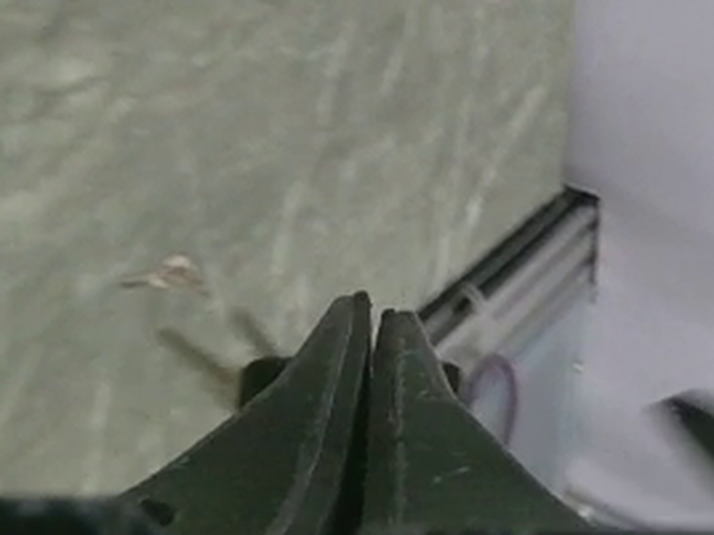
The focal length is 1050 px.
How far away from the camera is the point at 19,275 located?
0.352 metres

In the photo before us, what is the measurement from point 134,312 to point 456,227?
9.28 inches

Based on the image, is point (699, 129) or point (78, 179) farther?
point (699, 129)

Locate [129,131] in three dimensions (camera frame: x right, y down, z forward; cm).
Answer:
(-8.0, -4.8, 37.0)

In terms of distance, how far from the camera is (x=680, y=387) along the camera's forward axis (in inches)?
30.19

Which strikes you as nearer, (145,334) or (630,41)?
(145,334)

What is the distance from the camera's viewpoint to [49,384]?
37.8 cm

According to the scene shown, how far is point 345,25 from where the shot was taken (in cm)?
44.7

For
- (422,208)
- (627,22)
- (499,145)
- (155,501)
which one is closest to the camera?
(155,501)

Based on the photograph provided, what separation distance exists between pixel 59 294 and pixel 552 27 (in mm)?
357

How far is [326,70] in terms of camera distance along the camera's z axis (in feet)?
1.464

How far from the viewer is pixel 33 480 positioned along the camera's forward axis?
388mm

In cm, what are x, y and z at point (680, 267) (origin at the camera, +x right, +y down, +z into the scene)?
(22.5, 0.0, 71.4)

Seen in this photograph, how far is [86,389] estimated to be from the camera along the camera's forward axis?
39.5 centimetres

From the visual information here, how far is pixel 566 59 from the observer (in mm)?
636

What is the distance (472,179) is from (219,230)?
20.5cm

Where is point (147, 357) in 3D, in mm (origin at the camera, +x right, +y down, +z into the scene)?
(-81, 35, 416)

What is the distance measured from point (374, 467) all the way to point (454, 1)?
1.479 feet

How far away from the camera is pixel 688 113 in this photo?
2.139 feet

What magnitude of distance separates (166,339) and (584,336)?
45.4cm

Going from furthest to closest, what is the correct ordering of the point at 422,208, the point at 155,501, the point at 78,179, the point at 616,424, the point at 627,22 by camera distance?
the point at 616,424 → the point at 627,22 → the point at 422,208 → the point at 78,179 → the point at 155,501

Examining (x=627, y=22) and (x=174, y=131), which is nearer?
(x=174, y=131)

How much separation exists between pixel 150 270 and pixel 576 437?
0.545 metres
